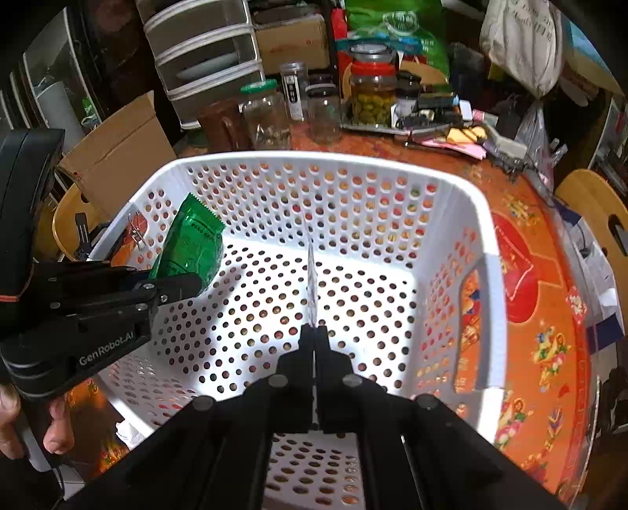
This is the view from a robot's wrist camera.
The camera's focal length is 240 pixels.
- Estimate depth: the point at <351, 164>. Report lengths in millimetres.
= 169
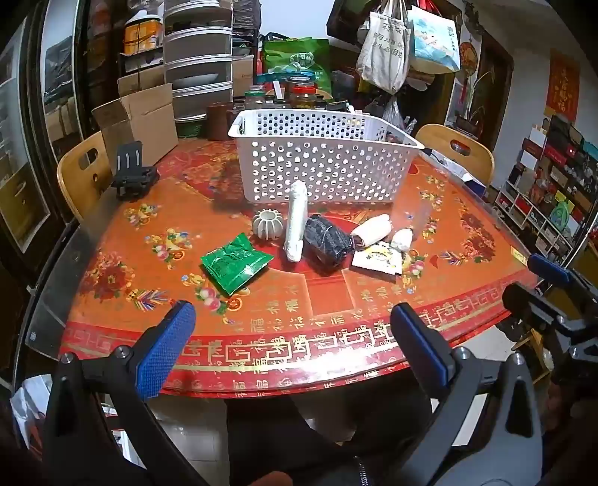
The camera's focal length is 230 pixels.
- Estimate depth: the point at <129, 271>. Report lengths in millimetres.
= 253
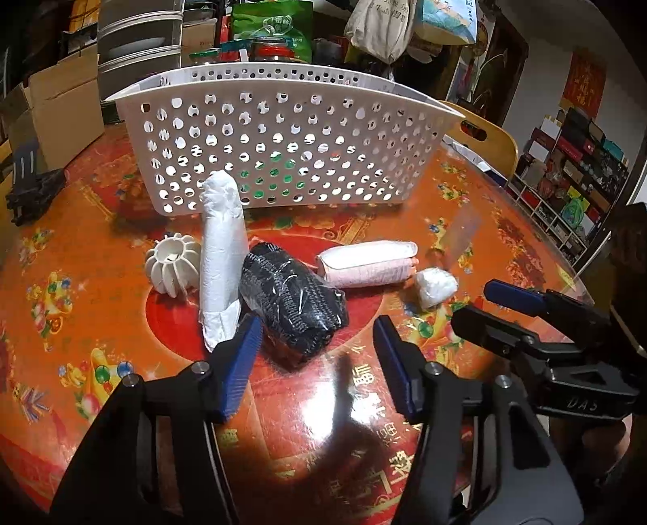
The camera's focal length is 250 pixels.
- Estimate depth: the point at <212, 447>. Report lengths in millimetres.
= 44
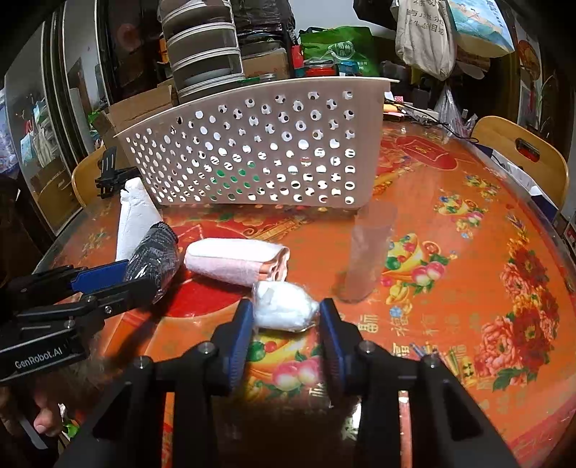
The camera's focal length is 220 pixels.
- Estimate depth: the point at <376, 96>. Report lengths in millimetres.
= 114
